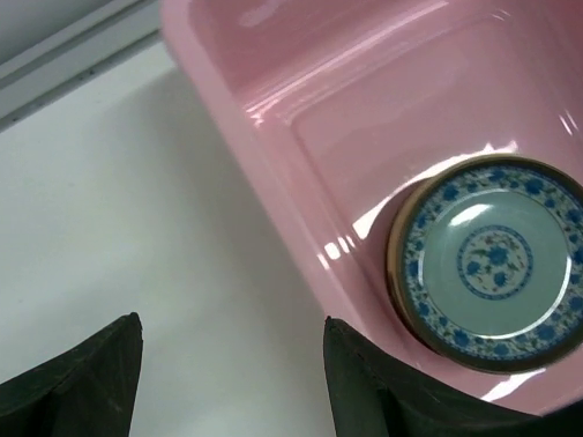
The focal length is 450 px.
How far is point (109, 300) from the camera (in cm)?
37.2
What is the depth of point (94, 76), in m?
0.370
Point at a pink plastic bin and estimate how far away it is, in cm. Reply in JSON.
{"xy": [344, 97], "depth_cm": 36.2}
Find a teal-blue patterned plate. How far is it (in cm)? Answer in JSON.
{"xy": [502, 247], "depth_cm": 32.2}
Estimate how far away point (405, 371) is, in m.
0.096
